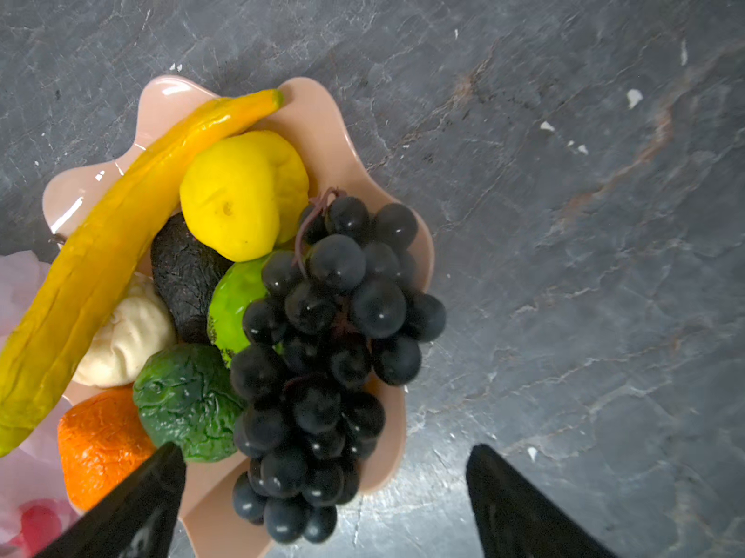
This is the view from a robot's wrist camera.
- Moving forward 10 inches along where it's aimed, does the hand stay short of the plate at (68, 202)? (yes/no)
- no
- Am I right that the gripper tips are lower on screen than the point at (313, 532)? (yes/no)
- no
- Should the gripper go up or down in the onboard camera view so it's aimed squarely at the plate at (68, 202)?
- up
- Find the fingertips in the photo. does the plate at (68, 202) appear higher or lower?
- higher
